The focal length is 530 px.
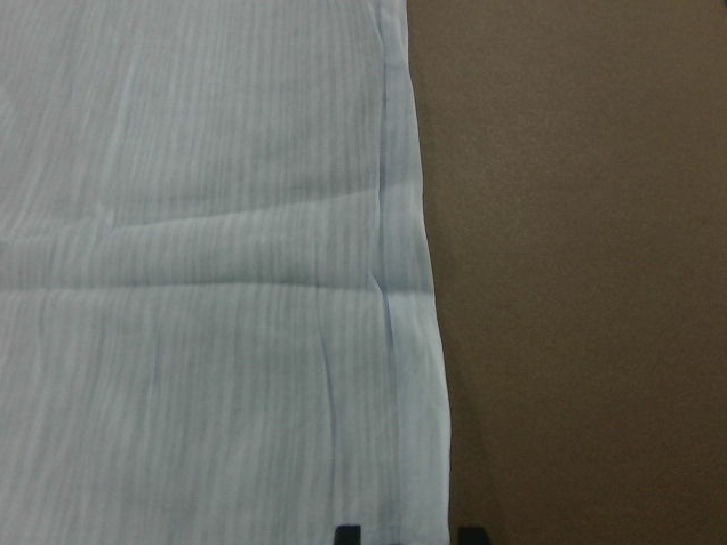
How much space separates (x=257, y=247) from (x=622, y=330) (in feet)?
0.435

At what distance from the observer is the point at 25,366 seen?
191 millimetres

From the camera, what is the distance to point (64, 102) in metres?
0.247

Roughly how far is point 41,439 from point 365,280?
12.3cm

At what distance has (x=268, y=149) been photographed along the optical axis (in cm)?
22.3

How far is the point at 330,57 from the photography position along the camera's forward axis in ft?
0.795

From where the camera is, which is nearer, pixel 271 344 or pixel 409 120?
pixel 271 344

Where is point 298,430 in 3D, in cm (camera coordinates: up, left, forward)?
(-5.1, 2.1, 17.2)

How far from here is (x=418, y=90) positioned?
0.754 feet

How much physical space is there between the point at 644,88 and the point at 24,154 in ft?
0.884

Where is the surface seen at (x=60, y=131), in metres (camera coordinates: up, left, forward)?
(0.064, 0.138, 0.239)

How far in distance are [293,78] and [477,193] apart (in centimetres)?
10.1

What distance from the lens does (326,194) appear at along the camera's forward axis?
0.688ft

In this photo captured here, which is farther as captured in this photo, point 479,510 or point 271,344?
point 271,344

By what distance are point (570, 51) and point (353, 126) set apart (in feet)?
0.333

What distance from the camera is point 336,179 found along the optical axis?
21.2 centimetres

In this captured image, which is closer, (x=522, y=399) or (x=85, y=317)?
(x=522, y=399)

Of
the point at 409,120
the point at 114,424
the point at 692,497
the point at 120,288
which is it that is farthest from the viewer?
the point at 409,120

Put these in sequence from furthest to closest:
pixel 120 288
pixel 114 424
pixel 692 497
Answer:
pixel 120 288 → pixel 114 424 → pixel 692 497

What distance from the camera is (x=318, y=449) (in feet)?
0.553

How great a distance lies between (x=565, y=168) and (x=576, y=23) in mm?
81

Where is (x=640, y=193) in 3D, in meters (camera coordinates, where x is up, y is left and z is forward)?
(0.030, -0.104, 0.198)

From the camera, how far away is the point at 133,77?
250 millimetres
